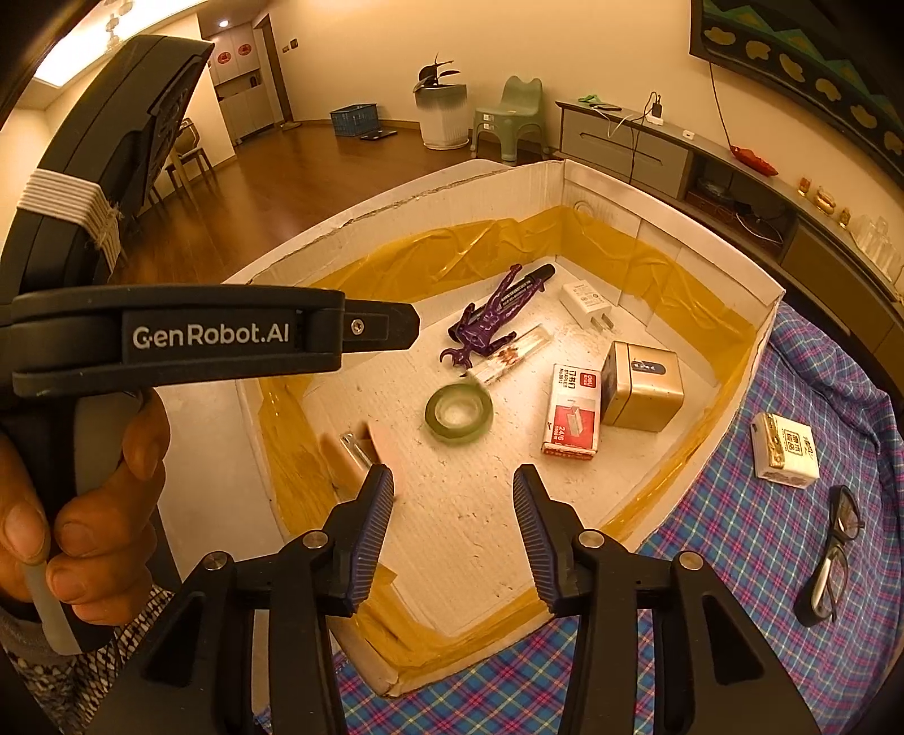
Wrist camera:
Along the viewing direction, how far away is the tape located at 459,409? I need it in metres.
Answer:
0.246m.
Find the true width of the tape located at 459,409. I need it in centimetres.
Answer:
4.7cm.
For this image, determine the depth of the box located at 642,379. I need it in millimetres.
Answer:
203mm.
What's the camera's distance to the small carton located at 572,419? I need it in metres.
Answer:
0.224m.
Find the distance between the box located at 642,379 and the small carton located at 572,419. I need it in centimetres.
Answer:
5.5cm.
